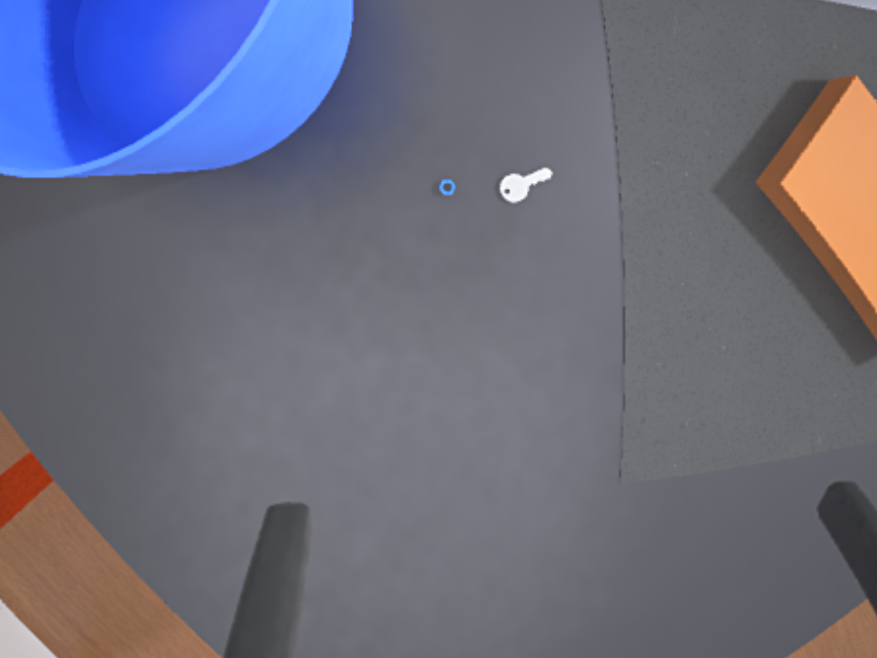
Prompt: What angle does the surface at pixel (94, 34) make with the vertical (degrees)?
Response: 90

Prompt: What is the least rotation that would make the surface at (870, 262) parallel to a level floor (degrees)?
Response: 0

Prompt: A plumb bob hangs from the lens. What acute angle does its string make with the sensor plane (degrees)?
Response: 76

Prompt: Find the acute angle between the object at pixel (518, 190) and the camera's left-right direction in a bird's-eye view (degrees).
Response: 34

